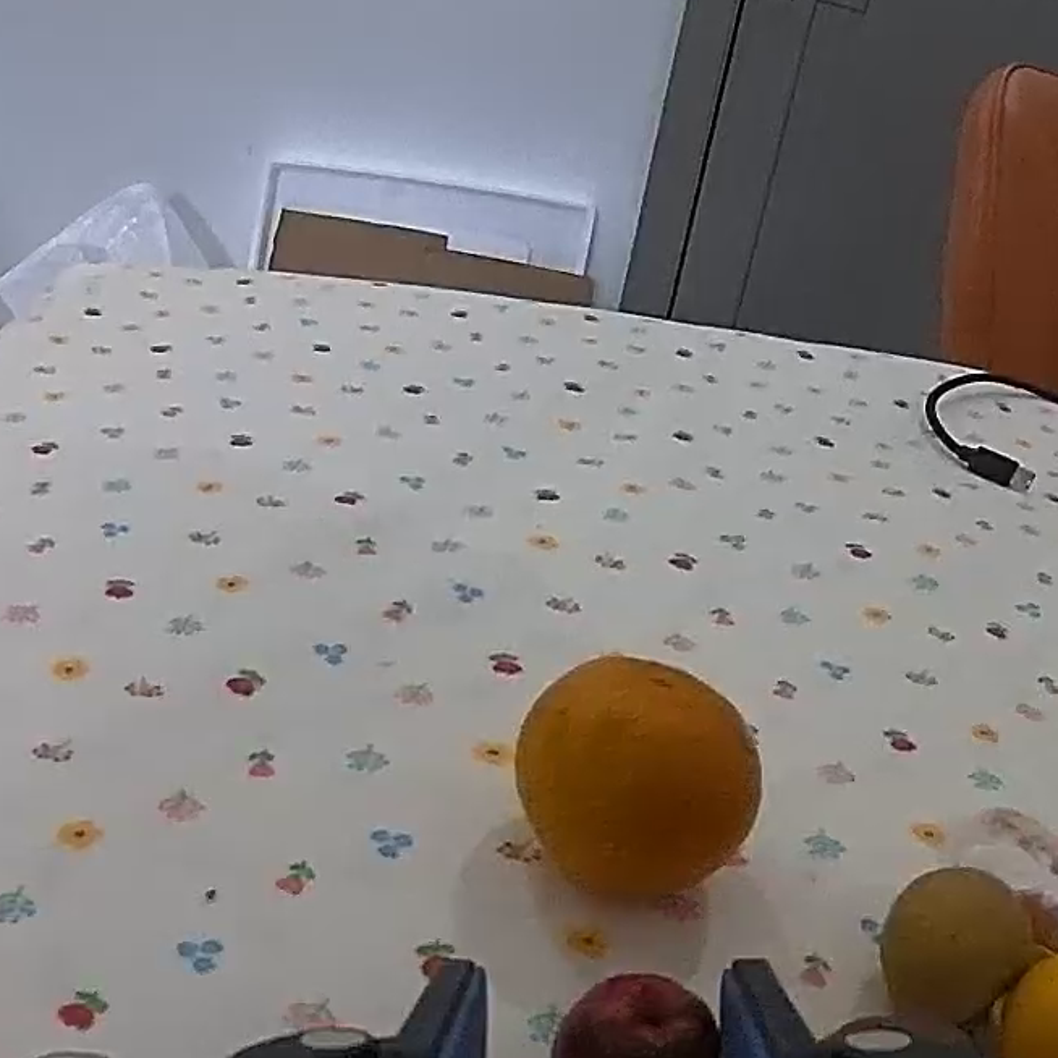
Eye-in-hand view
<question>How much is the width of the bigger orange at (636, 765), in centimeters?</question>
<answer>3.9 centimetres</answer>
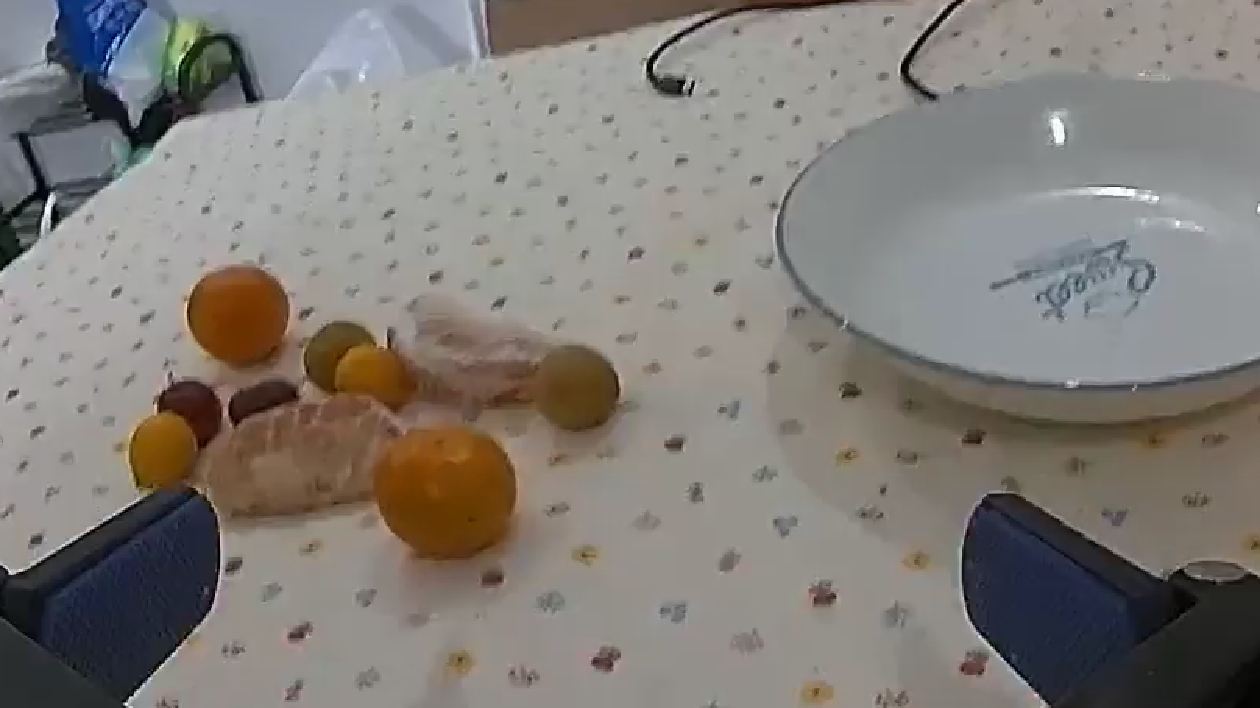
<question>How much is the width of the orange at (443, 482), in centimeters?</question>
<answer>4.0 centimetres</answer>
